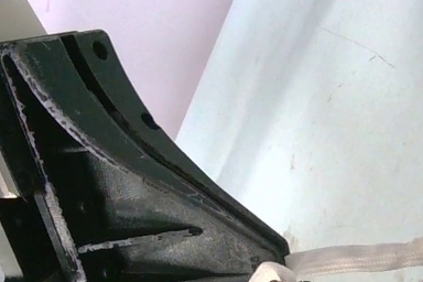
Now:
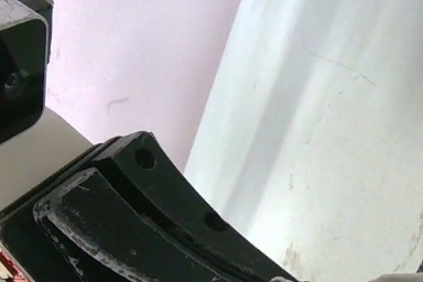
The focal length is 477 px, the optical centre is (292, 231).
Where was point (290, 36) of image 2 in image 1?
[300, 9]
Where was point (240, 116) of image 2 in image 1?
[240, 89]
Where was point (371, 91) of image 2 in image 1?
[389, 74]
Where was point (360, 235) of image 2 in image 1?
[367, 224]
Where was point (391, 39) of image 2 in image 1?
[416, 19]
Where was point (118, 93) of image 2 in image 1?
hidden
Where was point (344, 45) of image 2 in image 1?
[361, 23]
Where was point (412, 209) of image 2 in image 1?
out of view
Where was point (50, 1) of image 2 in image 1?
out of view
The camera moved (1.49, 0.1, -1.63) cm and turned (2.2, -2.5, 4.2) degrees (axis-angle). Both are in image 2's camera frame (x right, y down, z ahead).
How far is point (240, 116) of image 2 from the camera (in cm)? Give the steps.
Same point in image 1: (240, 89)
Lens distortion: small
Corrected for the turn = (240, 89) rotated by (-2.2, 2.5, -4.2) degrees = (252, 113)
Shift in x = 252 - 240 = 12 px
Pixels from centre = 252 - 292 = -40 px
Depth = (focal length * move right - pixels from centre * move ahead) / shift = (477 * 1.49 - (-40) * (-1.63)) / 12 = (710.73 - 65.2) / 12 = 645.53 / 12 = 53.8 cm
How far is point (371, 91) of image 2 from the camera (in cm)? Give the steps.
Same point in image 1: (389, 74)
Lens distortion: small
Corrected for the turn = (389, 74) rotated by (-2.2, 2.5, -4.2) degrees = (398, 85)
Shift in x = 398 - 371 = 27 px
Pixels from centre = 398 - 292 = 106 px
Depth = (focal length * move right - pixels from centre * move ahead) / shift = (477 * 1.49 - 106 * (-1.63)) / 27 = (710.73 - (-172.78)) / 27 = 883.51 / 27 = 32.7 cm
